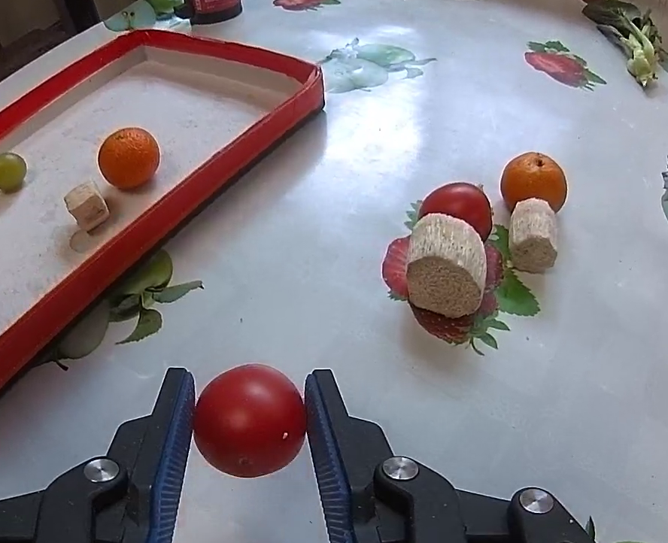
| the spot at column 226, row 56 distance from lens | 309 mm. |
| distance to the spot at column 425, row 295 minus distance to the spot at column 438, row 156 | -68 mm. |
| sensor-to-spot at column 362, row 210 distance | 235 mm. |
